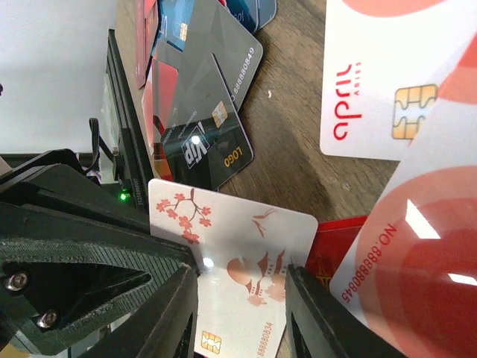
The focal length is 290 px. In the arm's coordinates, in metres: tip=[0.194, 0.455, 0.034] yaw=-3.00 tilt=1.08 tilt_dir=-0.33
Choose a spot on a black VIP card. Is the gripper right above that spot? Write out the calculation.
Black VIP card: pixel (206, 145)
Going straight down, the gripper lands at: (257, 280)
Offset right in the picture ~ -0.055 m
Offset up in the picture ~ 0.050 m
Picture right, in the arm's axes = (cos(yaw), sin(yaw)) = (cos(-3.00), sin(-3.00)) = (-0.990, -0.141)
Picture up, in the arm's axes = (-sin(yaw), cos(yaw)) = (0.141, -0.990)
Move = offset right * picture right + offset up * picture up = -0.055 * (-0.990, -0.141) + 0.050 * (0.141, -0.990) = (0.061, -0.042) m
Target = tip + move = (0.194, 0.455) + (0.061, -0.042) = (0.255, 0.413) m
Distance to move = sqrt(0.061**2 + (-0.042)**2) = 0.074 m
Lined up (within 0.02 m)? 0.074 >= 0.02, so no
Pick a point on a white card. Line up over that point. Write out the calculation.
White card: pixel (391, 52)
Going straight down, the gripper lands at: (257, 280)
Offset right in the picture ~ 0.041 m
Offset up in the picture ~ 0.064 m
Picture right, in the arm's axes = (cos(yaw), sin(yaw)) = (cos(-3.00), sin(-3.00)) = (-0.990, -0.141)
Picture up, in the arm's axes = (-sin(yaw), cos(yaw)) = (0.141, -0.990)
Move = offset right * picture right + offset up * picture up = 0.041 * (-0.990, -0.141) + 0.064 * (0.141, -0.990) = (-0.032, -0.069) m
Target = tip + move = (0.194, 0.455) + (-0.032, -0.069) = (0.162, 0.386) m
Distance to move = sqrt((-0.032)**2 + (-0.069)**2) = 0.076 m
Lined up before the move (within 0.02 m)? 0.076 >= 0.02, so no
